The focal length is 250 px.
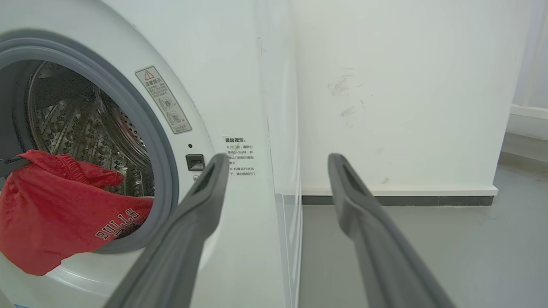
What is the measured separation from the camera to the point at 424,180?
2.955ft

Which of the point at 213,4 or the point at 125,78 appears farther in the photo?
the point at 125,78

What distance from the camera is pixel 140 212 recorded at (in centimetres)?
39.0

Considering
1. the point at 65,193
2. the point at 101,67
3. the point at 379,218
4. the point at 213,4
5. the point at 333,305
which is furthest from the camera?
the point at 333,305

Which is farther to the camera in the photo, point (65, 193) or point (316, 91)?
point (316, 91)

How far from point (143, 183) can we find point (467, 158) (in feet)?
3.388

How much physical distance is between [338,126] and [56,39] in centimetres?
77.2

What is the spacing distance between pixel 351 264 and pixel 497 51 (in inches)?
30.27

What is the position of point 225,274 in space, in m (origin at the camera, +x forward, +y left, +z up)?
(0.371, 0.071, -0.176)

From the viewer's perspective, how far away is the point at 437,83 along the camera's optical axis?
0.775m

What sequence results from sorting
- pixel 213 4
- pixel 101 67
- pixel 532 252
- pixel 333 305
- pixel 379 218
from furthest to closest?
pixel 532 252 → pixel 333 305 → pixel 101 67 → pixel 213 4 → pixel 379 218

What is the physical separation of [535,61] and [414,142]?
85.6 centimetres

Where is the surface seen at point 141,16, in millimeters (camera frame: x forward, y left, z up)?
(238, 129, 134)

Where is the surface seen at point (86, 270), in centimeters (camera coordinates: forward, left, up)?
(45.4, 34.2, -21.4)

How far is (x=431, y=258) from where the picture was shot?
73.1cm

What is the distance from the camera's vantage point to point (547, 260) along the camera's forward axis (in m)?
0.675

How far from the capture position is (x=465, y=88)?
0.768m

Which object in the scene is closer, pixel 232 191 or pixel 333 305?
pixel 232 191

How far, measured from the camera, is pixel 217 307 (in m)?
0.408

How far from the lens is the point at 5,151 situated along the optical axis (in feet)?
1.314

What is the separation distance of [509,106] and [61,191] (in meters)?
1.130

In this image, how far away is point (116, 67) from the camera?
28.5 centimetres

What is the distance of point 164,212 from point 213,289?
0.467 feet
